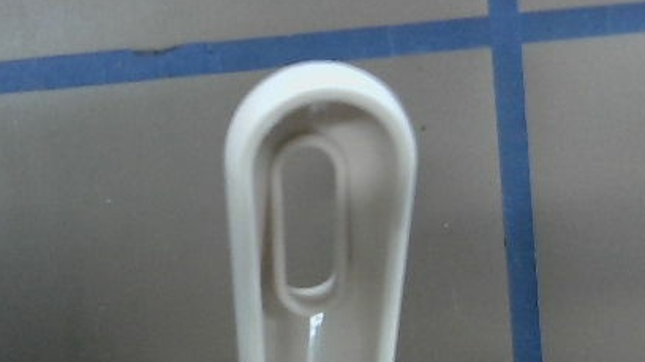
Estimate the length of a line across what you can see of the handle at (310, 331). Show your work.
Actual span ≈ 3.3 cm
Edges: (237, 331), (396, 331)
Span in the image = 396 - 237 = 159 px
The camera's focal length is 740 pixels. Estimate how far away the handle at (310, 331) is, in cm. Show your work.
Distance = focal length × actual span / span in the image = 740 × 3.3 / 159 = 15.4 cm
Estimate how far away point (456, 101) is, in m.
0.236
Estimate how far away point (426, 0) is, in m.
0.232
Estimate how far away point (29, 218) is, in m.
0.232
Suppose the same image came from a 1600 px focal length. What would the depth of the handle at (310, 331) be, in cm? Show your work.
Distance = focal length × actual span / span in the image = 1600 × 3.3 / 159 = 33.2 cm
